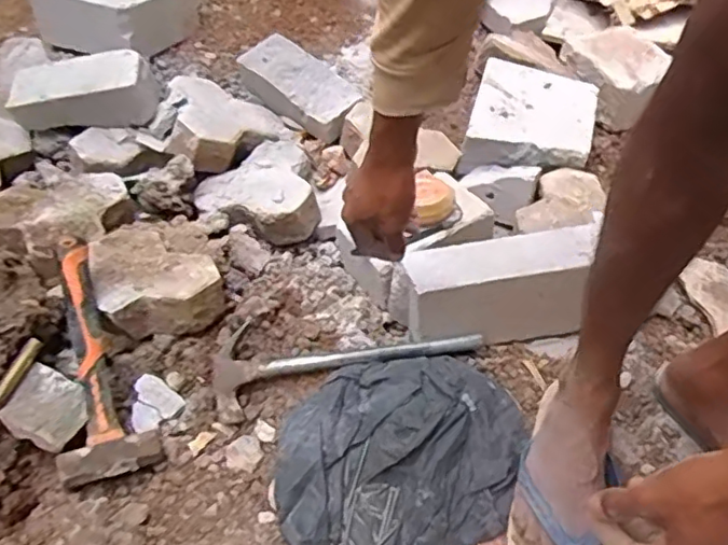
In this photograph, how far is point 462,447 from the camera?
717 mm

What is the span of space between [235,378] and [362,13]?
80.9 centimetres

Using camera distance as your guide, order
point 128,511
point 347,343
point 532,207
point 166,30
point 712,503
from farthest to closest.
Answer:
point 166,30 → point 532,207 → point 347,343 → point 128,511 → point 712,503

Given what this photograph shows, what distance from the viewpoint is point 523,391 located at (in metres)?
0.777

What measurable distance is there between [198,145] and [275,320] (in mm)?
323

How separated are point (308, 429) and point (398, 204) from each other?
30.7cm

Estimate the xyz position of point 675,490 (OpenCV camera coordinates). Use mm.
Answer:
(199, 140, 399)

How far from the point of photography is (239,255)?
2.932 ft

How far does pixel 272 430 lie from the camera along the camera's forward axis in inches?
30.26

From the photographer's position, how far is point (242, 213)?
38.74 inches

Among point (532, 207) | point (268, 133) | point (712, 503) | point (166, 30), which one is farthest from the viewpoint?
point (166, 30)

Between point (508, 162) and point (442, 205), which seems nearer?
point (442, 205)

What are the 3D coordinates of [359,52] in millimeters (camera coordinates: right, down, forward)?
(-7, -412, 1198)

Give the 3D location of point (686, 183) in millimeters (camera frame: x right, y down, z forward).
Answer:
(231, -64, 446)

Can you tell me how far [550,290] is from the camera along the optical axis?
79.8 centimetres

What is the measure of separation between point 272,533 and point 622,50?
1.086 m

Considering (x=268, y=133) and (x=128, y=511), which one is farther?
(x=268, y=133)

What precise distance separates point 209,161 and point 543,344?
580 millimetres

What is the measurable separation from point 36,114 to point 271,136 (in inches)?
13.88

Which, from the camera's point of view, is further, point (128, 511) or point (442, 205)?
point (442, 205)

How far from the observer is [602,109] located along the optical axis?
3.731ft

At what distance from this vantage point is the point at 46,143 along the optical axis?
3.421 ft

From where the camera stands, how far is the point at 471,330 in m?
0.805
